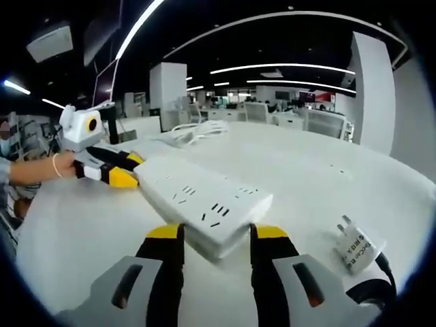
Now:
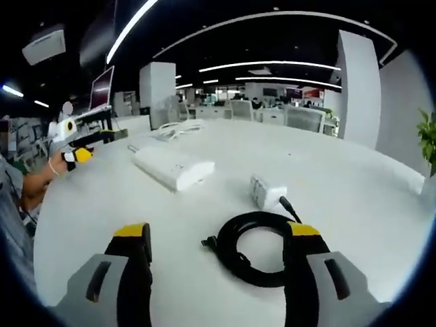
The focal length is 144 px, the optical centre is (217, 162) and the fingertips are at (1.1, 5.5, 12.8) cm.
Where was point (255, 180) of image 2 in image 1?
[358, 235]
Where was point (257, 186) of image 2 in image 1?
[361, 244]
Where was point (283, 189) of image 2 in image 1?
[384, 244]
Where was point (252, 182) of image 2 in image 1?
[351, 237]
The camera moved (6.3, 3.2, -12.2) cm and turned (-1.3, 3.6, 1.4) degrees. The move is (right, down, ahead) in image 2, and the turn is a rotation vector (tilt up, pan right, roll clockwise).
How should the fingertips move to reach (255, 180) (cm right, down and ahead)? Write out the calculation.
Same point in image 1: (358, 235)
Lens distortion: too large to triangulate
Depth ~ 19.4 cm
Right of the camera ~ 5.3 cm
Down from the camera ~ 2.5 cm
Offset = (right, down, depth) - fingertips = (5.3, 2.5, 19.4) - (1.1, 5.5, 12.8) = (4.2, -3.0, 6.6) cm
Between the fingers? no
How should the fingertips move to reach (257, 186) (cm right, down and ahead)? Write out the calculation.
Same point in image 1: (361, 244)
Lens distortion: too large to triangulate
Depth ~ 18.7 cm
Right of the camera ~ 5.4 cm
Down from the camera ~ 3.3 cm
Offset = (right, down, depth) - fingertips = (5.4, 3.3, 18.7) - (1.1, 5.5, 12.8) = (4.3, -2.2, 5.9) cm
Between the fingers? no
